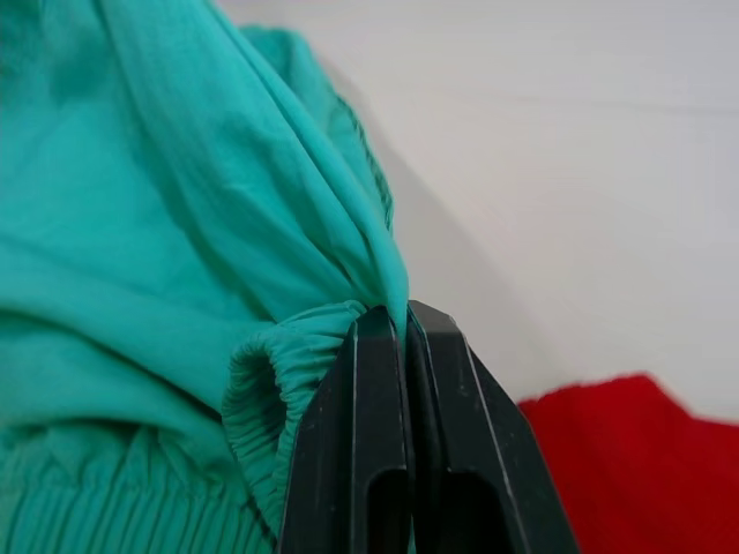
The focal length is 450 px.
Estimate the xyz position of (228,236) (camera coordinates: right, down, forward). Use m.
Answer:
(-0.036, -0.010, 0.113)

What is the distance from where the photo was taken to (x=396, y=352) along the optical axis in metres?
0.07

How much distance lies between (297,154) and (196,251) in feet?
0.15

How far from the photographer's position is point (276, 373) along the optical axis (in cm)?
8.2

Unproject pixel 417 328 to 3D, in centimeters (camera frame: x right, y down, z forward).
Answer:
(0.8, 0.9, 7.8)

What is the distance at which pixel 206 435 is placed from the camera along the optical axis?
95 millimetres

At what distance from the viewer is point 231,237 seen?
113 millimetres

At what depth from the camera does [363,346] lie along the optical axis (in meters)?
0.07

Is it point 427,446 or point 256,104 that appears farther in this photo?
point 256,104

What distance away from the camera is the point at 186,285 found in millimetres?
121

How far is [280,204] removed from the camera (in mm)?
106

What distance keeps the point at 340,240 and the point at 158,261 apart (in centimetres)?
6.1

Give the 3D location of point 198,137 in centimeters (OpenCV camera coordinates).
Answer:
(-4.3, -3.4, 11.2)

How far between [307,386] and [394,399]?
2.2 cm

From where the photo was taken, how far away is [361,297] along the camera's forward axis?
9.5cm

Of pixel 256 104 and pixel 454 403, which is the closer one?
pixel 454 403

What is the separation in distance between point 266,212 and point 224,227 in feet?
0.05

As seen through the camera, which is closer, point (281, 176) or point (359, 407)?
point (359, 407)

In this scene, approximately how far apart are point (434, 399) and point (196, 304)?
7.7 cm

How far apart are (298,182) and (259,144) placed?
0.01 meters

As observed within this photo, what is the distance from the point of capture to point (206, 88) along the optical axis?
0.11m
